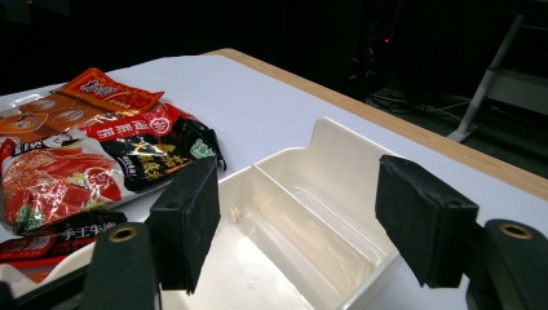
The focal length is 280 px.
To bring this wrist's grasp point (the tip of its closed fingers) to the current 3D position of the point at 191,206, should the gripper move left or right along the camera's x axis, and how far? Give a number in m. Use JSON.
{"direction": "left", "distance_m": 0.029}

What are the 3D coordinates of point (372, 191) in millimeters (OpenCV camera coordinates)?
(82, 31, 233)

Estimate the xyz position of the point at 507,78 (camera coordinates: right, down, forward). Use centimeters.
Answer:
(110.4, -36.3, 131.8)

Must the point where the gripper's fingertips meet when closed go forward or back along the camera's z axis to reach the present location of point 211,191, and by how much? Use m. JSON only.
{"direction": "back", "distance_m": 0.024}

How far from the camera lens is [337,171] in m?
0.255

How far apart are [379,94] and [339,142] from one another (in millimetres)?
1882

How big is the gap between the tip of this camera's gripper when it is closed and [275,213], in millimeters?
144

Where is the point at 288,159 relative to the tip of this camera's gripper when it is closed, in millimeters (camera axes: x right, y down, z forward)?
(6, -2, 167)

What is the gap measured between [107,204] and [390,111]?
5.824ft

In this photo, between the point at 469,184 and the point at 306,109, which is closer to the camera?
the point at 469,184

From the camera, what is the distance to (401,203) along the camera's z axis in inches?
3.29

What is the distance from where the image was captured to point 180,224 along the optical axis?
0.067m

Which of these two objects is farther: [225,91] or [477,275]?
[225,91]

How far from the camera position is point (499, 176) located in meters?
0.341

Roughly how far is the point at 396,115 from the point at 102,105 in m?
1.670

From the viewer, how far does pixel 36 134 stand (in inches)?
13.77

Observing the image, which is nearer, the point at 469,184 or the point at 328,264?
the point at 328,264

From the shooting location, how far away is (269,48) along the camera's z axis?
5.191ft

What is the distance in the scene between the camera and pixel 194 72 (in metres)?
0.555

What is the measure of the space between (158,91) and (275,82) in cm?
21.1

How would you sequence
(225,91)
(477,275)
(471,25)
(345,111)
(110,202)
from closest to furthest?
(477,275) < (110,202) < (345,111) < (225,91) < (471,25)

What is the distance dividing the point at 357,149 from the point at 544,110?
156.7 centimetres

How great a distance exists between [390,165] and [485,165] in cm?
35.4

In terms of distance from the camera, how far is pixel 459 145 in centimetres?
39.5

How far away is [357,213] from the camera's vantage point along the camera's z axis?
25.6cm

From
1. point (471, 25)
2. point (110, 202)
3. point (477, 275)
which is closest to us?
point (477, 275)

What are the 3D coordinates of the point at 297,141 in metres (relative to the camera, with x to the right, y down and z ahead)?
(0.032, -0.018, 0.377)
